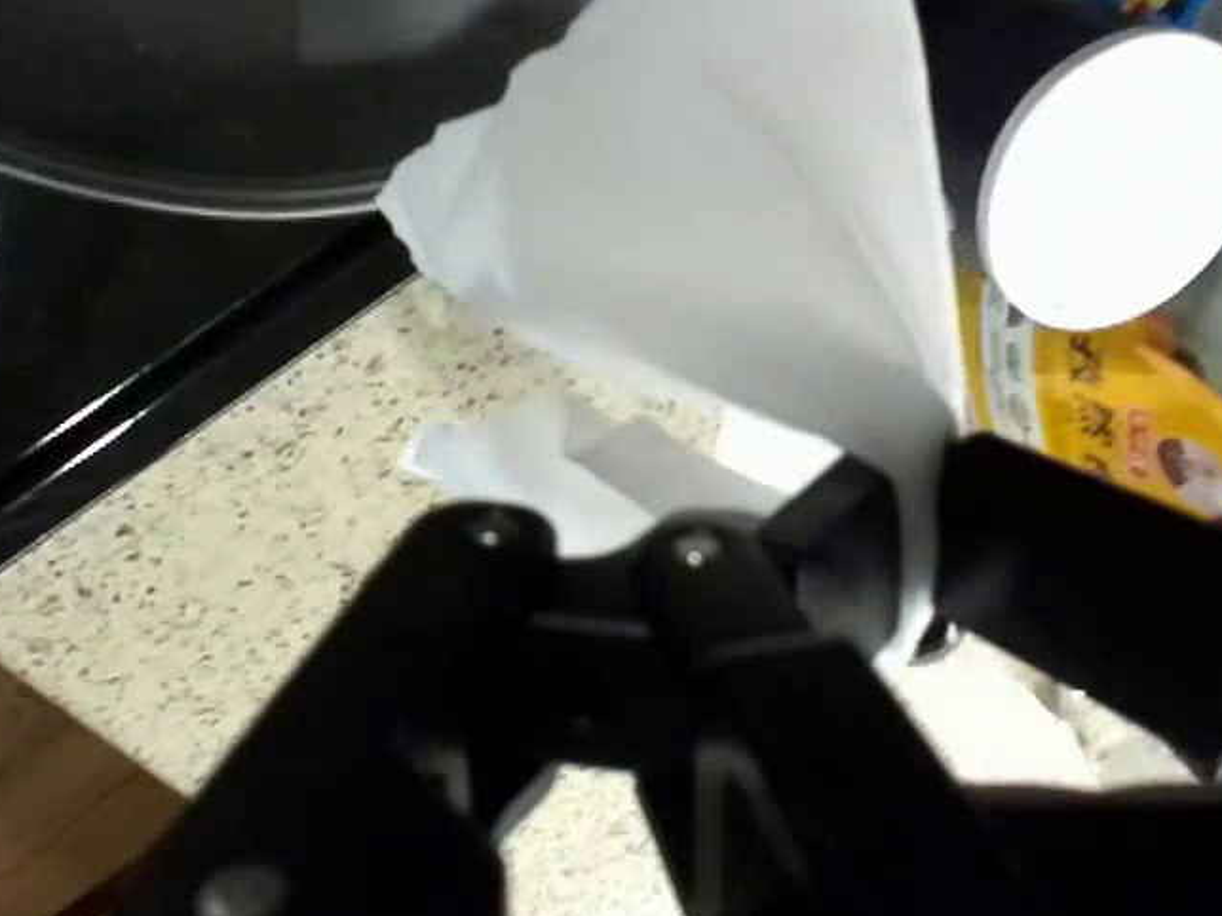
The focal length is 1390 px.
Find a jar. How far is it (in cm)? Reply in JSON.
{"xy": [1122, 177], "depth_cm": 37.0}
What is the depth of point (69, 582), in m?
0.48
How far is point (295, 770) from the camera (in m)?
0.09
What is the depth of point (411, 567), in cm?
11.8
